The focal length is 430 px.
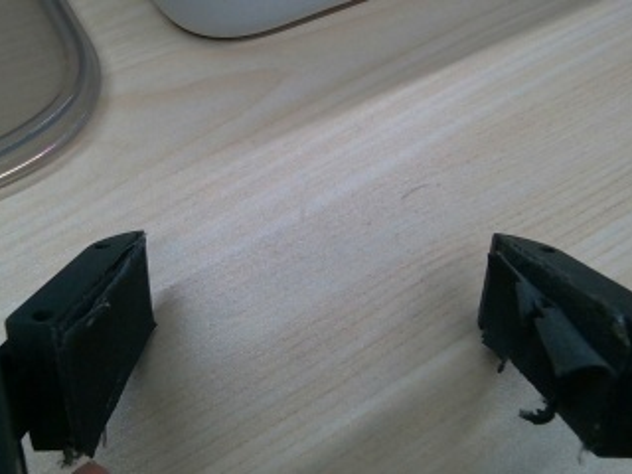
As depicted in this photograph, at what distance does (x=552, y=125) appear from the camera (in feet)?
0.449

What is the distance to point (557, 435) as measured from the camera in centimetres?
9.5

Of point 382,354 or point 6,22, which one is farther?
point 6,22

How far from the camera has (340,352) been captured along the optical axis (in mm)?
99

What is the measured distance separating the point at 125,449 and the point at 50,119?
0.318 feet

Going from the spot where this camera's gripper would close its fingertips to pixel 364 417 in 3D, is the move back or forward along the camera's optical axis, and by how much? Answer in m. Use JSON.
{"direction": "back", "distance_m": 0.020}

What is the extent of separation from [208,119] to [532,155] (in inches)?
3.83

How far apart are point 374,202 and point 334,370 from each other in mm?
47

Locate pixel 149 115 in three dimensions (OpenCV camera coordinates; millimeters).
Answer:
(-53, -38, 130)

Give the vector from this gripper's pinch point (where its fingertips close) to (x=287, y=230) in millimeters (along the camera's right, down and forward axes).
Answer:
(-8, -8, 0)

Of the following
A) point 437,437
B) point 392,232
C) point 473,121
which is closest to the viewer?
point 437,437

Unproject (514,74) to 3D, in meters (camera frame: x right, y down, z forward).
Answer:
(0.065, -0.054, 0.147)

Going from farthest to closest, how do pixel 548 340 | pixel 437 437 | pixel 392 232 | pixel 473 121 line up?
pixel 473 121
pixel 392 232
pixel 437 437
pixel 548 340

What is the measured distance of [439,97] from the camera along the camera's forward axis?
0.140 meters

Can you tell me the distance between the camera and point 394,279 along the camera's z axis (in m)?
0.109

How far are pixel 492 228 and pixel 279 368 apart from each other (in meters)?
0.067

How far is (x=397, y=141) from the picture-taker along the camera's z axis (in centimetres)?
13.1

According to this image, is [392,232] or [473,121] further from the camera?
[473,121]

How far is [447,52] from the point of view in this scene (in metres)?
0.151

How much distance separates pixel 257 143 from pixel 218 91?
0.084 ft

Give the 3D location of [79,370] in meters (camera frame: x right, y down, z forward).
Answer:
(-0.035, 0.020, 0.061)

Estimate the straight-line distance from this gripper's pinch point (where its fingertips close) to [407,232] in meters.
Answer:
0.025

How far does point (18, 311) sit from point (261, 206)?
2.65 inches

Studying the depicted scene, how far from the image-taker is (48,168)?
0.118 metres

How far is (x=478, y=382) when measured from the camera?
9.8 cm

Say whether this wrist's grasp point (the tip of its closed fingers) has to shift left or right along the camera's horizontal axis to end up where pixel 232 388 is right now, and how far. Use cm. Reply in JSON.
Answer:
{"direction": "left", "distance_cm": 1.9}

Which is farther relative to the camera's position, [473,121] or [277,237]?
[473,121]
